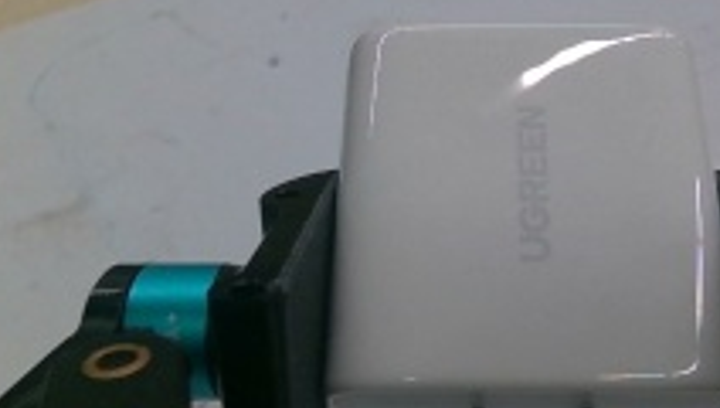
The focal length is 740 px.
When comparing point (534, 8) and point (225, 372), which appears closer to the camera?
point (225, 372)

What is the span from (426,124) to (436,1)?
0.855 feet

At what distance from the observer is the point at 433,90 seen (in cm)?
10.5

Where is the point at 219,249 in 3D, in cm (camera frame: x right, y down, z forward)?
(-4.7, 1.6, 26.0)

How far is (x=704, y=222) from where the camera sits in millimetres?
89

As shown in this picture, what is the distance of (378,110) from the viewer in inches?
4.12

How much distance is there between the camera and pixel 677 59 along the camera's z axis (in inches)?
4.08

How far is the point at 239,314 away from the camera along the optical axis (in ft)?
0.25

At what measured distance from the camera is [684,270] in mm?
87

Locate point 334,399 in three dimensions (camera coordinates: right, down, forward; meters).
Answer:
(-0.003, 0.024, 0.090)

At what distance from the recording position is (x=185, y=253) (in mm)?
261

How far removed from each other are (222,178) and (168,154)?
0.03m

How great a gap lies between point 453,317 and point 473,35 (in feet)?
0.15

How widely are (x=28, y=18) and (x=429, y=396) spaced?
34.8 cm

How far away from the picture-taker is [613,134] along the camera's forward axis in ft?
0.32

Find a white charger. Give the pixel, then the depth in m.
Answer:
(517, 222), 0.092 m

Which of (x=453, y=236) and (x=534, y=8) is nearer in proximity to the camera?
(x=453, y=236)
